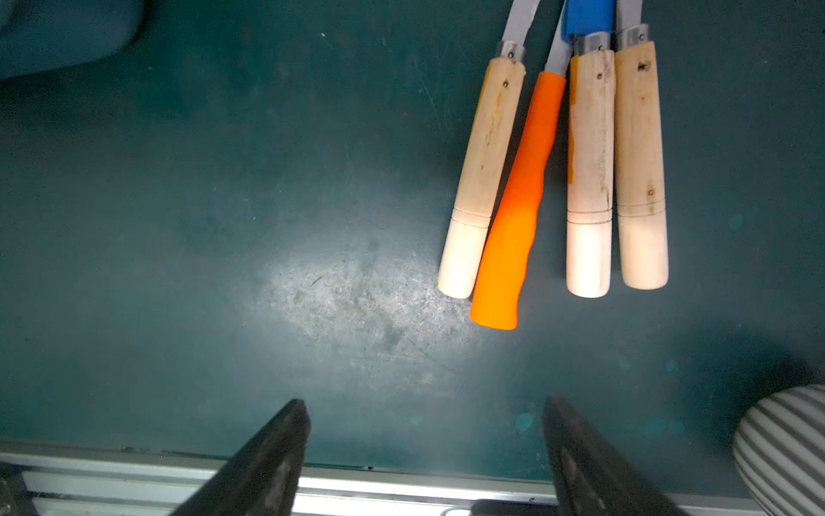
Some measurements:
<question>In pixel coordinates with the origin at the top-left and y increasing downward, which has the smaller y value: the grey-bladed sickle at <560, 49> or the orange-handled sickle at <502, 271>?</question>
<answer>the grey-bladed sickle</answer>
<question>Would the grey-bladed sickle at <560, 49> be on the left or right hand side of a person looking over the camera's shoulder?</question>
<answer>right</answer>
